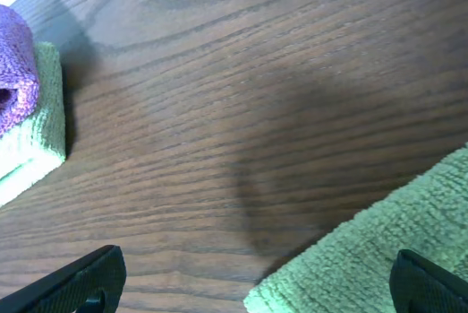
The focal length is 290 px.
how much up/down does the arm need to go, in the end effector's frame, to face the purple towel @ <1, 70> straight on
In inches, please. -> Looks like 1.8 inches up.
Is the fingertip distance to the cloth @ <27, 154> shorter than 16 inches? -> Yep.
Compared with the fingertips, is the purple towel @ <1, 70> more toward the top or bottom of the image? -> The purple towel @ <1, 70> is nearer the top of the image than the fingertips.
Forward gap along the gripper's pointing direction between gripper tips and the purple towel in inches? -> The purple towel: 4.0 inches.
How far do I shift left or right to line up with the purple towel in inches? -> Around 5.8 inches to the left.
